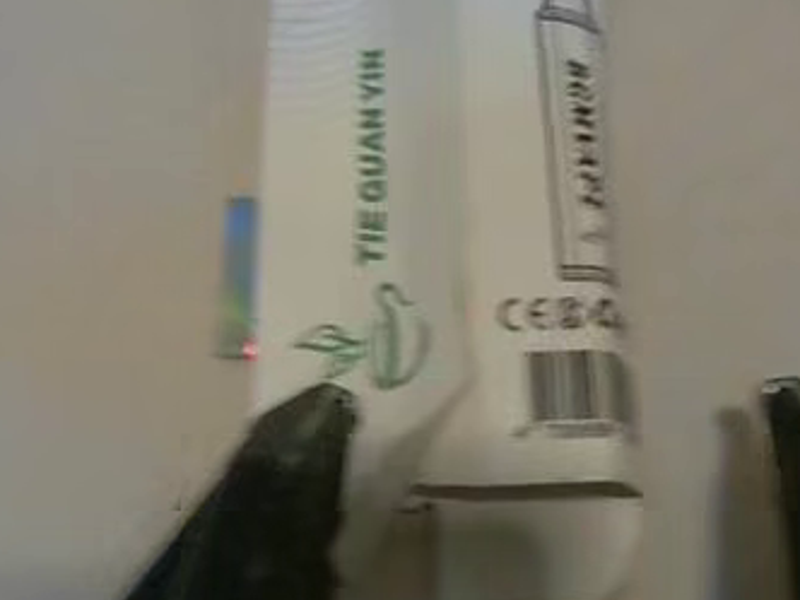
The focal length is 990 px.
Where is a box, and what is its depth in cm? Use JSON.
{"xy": [454, 124], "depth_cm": 11.9}
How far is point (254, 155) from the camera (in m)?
0.13
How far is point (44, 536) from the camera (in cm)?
11.5
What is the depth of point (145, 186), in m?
0.13
